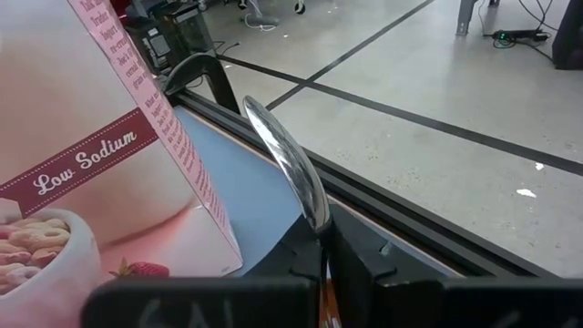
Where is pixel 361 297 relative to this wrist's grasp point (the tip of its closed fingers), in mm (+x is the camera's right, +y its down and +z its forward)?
(4, 11, -44)

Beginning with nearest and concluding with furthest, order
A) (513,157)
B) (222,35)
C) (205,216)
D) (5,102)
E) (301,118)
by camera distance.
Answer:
(5,102) → (205,216) → (513,157) → (301,118) → (222,35)

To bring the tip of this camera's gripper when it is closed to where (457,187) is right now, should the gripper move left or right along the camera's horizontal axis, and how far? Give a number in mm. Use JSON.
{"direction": "right", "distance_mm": 702}

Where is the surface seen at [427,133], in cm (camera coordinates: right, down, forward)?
(70.1, -16.8, 153.8)

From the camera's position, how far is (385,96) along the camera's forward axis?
184.9cm

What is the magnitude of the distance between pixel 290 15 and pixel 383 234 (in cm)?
355.5

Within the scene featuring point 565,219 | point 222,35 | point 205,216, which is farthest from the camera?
point 222,35

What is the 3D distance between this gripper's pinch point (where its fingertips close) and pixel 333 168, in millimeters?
143

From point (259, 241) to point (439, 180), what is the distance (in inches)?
50.44

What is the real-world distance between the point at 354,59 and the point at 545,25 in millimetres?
1266

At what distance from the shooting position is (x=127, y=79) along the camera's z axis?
121 mm

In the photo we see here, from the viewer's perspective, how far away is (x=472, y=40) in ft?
7.013

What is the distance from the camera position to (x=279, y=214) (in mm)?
246

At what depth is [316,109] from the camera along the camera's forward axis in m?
1.885

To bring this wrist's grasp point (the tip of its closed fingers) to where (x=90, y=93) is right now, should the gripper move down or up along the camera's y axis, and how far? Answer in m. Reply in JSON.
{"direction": "up", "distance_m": 0.047}

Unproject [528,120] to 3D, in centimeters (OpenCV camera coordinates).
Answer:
(118.0, -22.5, 146.5)

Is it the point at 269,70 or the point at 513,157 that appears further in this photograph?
the point at 269,70

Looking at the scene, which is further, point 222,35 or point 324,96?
point 222,35

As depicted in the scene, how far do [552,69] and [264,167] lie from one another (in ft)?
7.151

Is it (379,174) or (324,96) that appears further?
(324,96)

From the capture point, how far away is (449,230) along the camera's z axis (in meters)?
0.189

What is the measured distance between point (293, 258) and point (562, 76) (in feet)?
7.405

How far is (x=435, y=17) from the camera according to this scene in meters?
2.538

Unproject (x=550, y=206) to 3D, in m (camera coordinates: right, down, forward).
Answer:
(0.992, 0.158, 1.128)

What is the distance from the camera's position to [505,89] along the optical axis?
1.673 meters

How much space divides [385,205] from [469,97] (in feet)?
5.866

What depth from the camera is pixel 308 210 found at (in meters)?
0.087
